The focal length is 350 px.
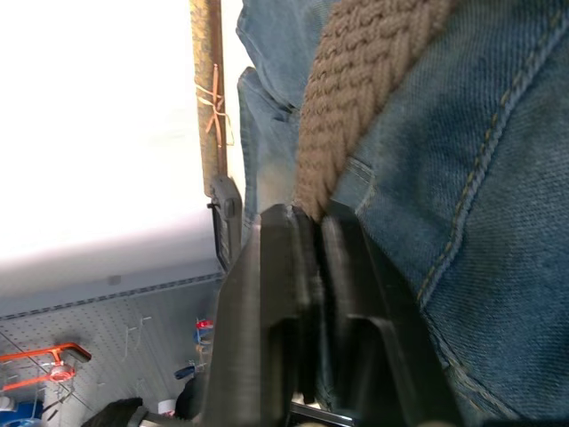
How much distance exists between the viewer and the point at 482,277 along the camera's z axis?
116 mm

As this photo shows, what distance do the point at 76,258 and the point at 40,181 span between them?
239mm

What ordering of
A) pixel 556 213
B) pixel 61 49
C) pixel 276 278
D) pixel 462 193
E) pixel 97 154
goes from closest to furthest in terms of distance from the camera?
pixel 276 278
pixel 556 213
pixel 462 193
pixel 61 49
pixel 97 154

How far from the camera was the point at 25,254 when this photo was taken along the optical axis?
2.654ft

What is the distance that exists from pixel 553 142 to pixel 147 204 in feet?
2.710

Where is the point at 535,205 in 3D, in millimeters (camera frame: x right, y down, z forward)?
(71, -1, 97)

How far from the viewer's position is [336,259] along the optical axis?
6.6 cm

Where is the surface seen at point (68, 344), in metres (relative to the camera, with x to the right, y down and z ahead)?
(-0.556, 0.351, 0.895)

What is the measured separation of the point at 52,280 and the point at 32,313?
8.8 cm

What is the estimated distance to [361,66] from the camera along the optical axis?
0.234ft

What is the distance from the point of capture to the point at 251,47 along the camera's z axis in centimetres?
34.2

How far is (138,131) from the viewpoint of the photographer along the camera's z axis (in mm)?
684

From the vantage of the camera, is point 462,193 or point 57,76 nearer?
point 462,193

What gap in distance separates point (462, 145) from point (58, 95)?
667 millimetres

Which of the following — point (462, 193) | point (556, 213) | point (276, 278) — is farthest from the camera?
point (462, 193)

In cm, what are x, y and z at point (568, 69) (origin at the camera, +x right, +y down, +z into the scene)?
(7.1, -3.5, 8.6)

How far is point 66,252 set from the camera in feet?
2.736

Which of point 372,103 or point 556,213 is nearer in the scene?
point 372,103

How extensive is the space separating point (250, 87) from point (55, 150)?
49.5 cm

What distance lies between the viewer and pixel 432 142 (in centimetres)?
13.2

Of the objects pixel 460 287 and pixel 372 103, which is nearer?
pixel 372 103

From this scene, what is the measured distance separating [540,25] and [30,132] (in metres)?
0.745

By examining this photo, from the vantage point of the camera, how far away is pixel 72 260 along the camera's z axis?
0.853m
